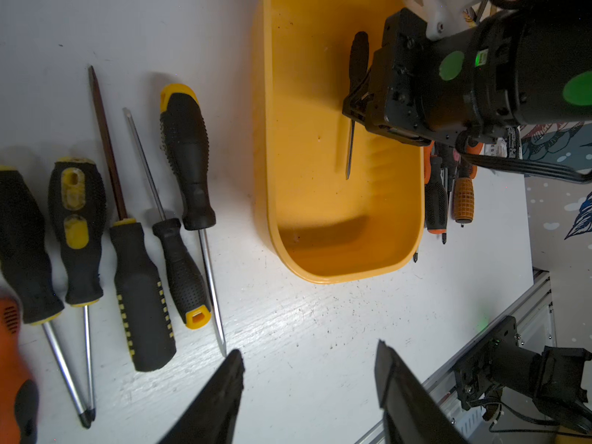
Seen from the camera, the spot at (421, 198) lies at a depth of 9.1 inches.
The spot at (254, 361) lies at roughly 8.8 inches from the camera.
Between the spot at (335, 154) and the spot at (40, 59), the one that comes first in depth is the spot at (40, 59).
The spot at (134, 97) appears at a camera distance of 7.2 inches.
